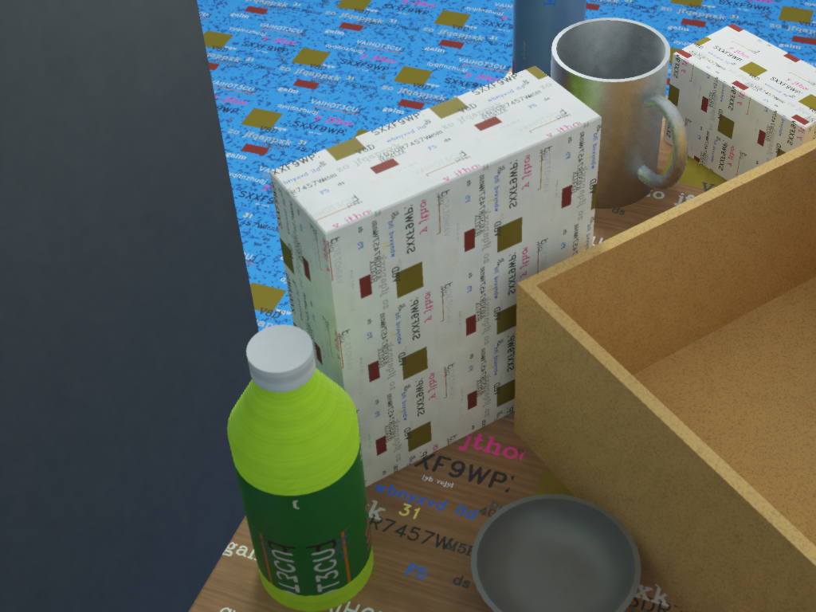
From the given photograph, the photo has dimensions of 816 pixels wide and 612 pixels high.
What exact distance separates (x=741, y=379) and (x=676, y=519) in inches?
6.77

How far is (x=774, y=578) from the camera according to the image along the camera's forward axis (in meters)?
0.548

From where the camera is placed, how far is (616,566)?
65.1 centimetres

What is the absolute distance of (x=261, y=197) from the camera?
2.207m

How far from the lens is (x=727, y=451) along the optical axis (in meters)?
0.710

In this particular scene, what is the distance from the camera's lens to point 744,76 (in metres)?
0.851

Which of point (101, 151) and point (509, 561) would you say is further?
point (101, 151)

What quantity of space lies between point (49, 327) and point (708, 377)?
536 millimetres

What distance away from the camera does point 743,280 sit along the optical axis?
30.01 inches

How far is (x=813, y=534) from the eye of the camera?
66.6cm

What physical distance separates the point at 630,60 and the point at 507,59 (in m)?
1.650

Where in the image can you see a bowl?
(555,558)

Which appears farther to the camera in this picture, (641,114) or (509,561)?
(641,114)

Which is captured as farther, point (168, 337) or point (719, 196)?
point (168, 337)

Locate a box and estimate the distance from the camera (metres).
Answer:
[434, 255], 0.620 metres

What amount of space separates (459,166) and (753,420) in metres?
0.256

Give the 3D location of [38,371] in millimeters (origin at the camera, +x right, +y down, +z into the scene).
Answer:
(-300, 53, 1001)

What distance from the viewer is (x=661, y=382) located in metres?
0.750

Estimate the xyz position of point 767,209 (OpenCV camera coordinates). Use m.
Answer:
(0.213, -0.057, 0.729)
